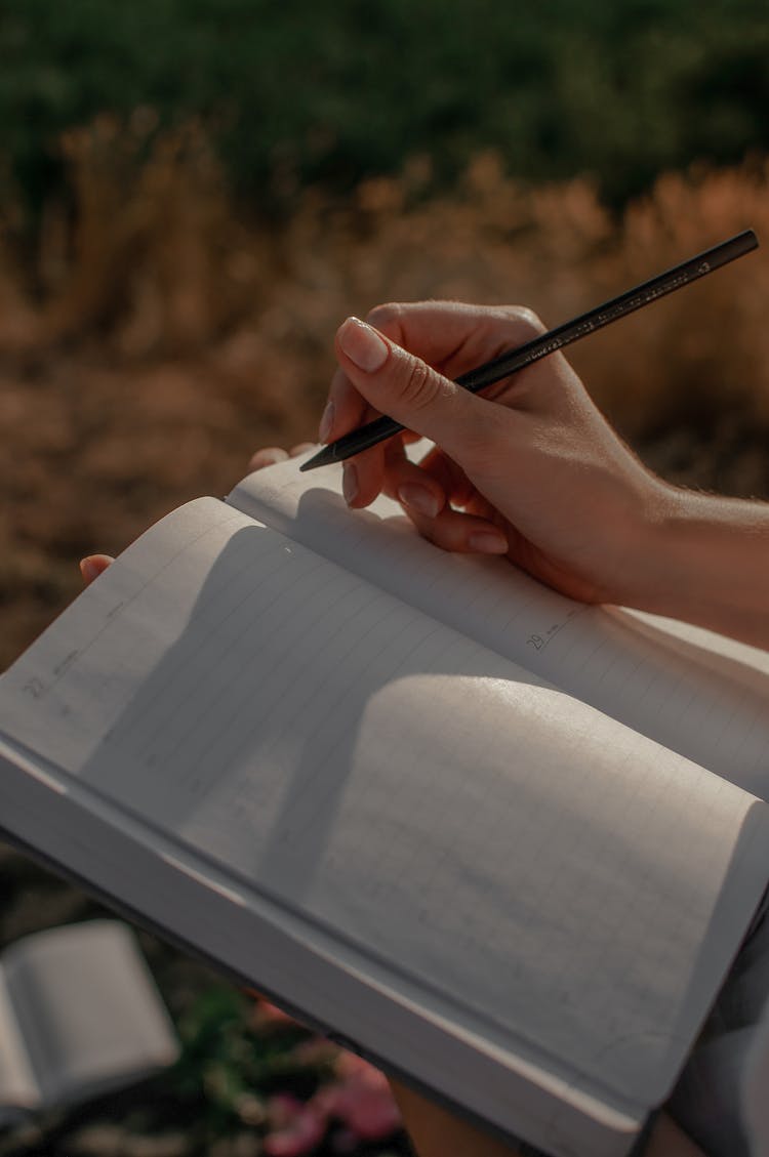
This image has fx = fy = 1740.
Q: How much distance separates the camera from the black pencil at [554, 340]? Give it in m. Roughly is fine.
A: Roughly 0.57 metres from the viewpoint.
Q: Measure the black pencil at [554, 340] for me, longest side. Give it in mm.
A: That's around 165 millimetres.
